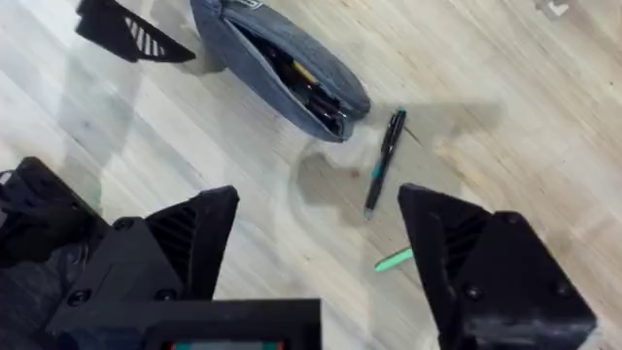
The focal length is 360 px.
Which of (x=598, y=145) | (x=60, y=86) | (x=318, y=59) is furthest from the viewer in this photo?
(x=60, y=86)

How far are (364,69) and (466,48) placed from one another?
0.12 metres

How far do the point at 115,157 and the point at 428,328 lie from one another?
0.48 metres

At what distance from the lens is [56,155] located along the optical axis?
498mm

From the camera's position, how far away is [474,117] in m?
0.42

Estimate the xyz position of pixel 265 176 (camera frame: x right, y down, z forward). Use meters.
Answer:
(-0.064, 0.009, 0.466)

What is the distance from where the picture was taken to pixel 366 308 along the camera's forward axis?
47.2 centimetres

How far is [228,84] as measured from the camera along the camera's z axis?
1.496 ft

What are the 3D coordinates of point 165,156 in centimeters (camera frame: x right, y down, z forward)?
(-20.1, -1.8, 47.9)

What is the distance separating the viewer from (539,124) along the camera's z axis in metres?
0.42

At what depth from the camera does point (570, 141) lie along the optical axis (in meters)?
0.41

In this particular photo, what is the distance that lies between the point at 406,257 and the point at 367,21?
0.963 feet

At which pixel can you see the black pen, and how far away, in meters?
(385, 160), 0.438 meters

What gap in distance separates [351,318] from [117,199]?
361 mm

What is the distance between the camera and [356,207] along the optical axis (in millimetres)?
457

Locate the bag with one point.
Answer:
(282,68)

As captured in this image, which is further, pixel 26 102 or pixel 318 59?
pixel 26 102

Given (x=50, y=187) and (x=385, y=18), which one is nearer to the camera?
(x=385, y=18)

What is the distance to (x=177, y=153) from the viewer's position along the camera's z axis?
0.48 meters
